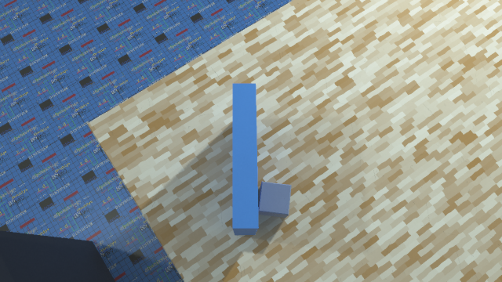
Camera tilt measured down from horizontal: 74 degrees
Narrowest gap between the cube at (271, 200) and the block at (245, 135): 0.4cm
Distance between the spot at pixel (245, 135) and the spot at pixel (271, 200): 14.3cm
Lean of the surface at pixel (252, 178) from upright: 90 degrees
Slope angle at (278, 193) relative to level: 0 degrees
